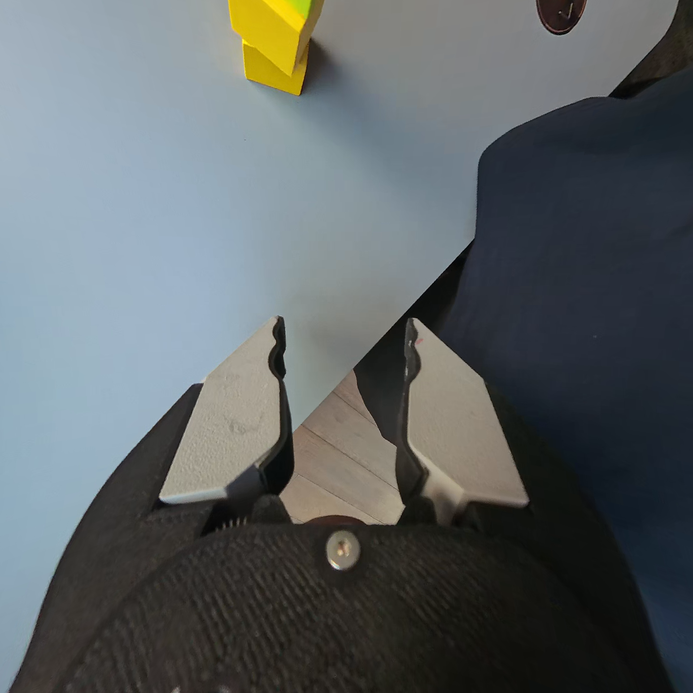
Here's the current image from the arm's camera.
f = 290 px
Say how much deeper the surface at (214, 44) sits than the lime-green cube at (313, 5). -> 0.033 m.
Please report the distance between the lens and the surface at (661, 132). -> 0.131 m.
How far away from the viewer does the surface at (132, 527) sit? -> 0.056 m.
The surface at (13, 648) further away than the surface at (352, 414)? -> Nope.
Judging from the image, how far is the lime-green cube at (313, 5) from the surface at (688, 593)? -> 0.216 m.
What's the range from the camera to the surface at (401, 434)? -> 0.075 m.
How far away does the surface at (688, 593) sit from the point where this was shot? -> 0.087 m.
